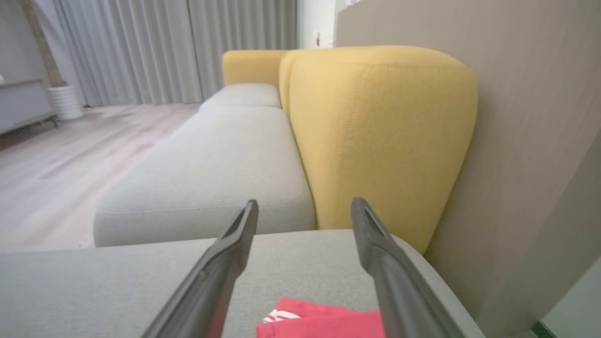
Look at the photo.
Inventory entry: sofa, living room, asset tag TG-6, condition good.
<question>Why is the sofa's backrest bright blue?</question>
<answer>The backrest isn't blue; it's yellow.</answer>
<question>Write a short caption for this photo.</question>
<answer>A gripper reaches toward a piece of fabric on a sofa in a room with curtains and a pale floor.</answer>
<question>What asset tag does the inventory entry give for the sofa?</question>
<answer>TG-6</answer>
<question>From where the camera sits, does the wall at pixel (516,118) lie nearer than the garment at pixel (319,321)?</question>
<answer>Nope.</answer>
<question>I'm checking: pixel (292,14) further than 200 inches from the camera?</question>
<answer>Nope.</answer>
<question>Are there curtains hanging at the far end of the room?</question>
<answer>Yes, there are.</answer>
